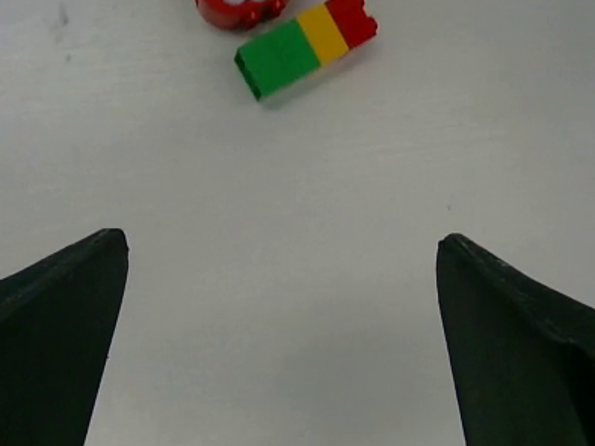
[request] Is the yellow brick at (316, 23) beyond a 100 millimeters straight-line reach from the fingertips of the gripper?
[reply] Yes.
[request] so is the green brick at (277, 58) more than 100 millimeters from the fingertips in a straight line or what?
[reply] Yes.
